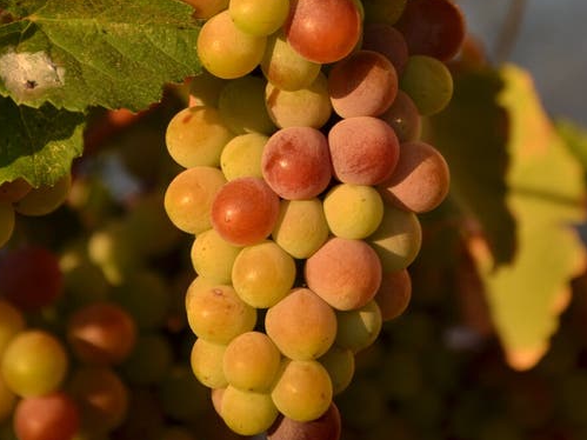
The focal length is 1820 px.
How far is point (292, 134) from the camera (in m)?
0.289
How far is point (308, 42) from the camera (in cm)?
28.1
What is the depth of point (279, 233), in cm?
29.0
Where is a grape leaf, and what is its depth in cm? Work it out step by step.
Pixel: (537, 228)
Opposite edges: (527, 73), (527, 367)
Size in the image = 367 - 73 = 294 px
True size ≈ 7.5 cm
Distance from the camera = focal length * true size / size in the image = 1820 * 7.5 / 294 = 46.4 cm
